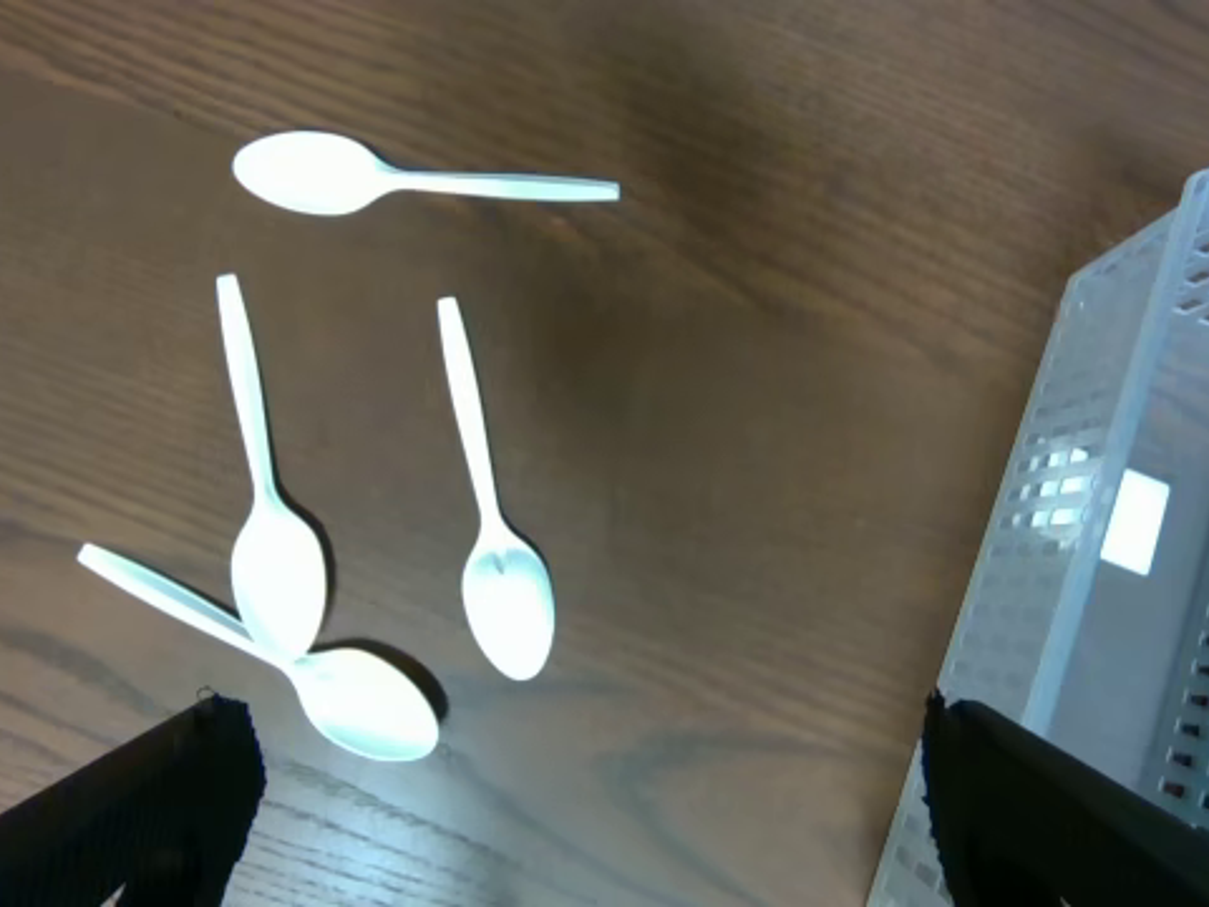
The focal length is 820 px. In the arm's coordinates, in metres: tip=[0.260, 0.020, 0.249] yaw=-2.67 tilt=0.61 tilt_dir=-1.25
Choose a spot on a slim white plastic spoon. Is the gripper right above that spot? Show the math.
Slim white plastic spoon: pixel (366, 706)
Spot straight below the gripper: (520, 618)
Offset right in the picture ≈ -0.063 m
Offset up in the picture ≈ -0.036 m
Picture right, in the arm's axes = (cos(yaw), sin(yaw)) = (cos(-2.67), sin(-2.67)) = (-0.891, -0.454)
Picture up, in the arm's axes = (-sin(yaw), cos(yaw)) = (0.454, -0.891)
Move = offset right × picture right + offset up × picture up = -0.063 × (-0.891, -0.454) + (-0.036) × (0.454, -0.891) = (0.040, 0.061) m
Target = tip + move = (0.260, 0.020) + (0.040, 0.061) = (0.300, 0.081) m
Distance to move = √(0.040² + 0.061²) = 0.073 m
Lined up (within 0.02 m)? 0.073 ≥ 0.02, so no
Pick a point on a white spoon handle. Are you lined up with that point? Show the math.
White spoon handle: pixel (232, 311)
Spot straight below the gripper: (520, 618)
Offset right in the picture ≈ -0.128 m
Offset up in the picture ≈ 0.132 m
Picture right, in the arm's axes = (cos(yaw), sin(yaw)) = (cos(-2.67), sin(-2.67)) = (-0.891, -0.454)
Picture up, in the arm's axes = (-sin(yaw), cos(yaw)) = (0.454, -0.891)
Move = offset right × picture right + offset up × picture up = -0.128 × (-0.891, -0.454) + 0.132 × (0.454, -0.891) = (0.174, -0.060) m
Target = tip + move = (0.260, 0.020) + (0.174, -0.060) = (0.434, -0.040) m
Distance to move = √(0.174² + (-0.060)²) = 0.184 m
Lined up (within 0.02 m)? 0.184 ≥ 0.02, so no
